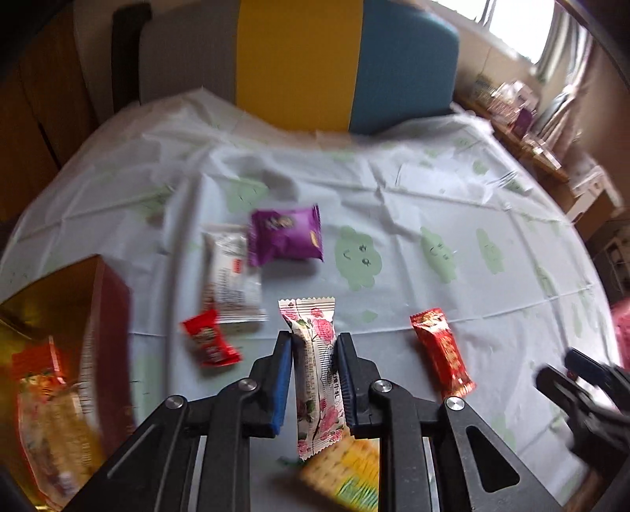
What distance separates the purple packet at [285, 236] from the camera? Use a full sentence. From the viewpoint of this photo, the purple packet at [285, 236] is 18.7 cm away.
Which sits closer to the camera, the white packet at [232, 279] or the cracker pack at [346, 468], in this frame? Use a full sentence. Out of the white packet at [232, 279] and the cracker pack at [346, 468], closest to the camera is the cracker pack.
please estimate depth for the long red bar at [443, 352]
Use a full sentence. The long red bar at [443, 352] sits 16.5 cm from the camera.
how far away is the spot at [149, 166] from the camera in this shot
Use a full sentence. The distance between the lens and the spot at [149, 166] is 27.4 cm.
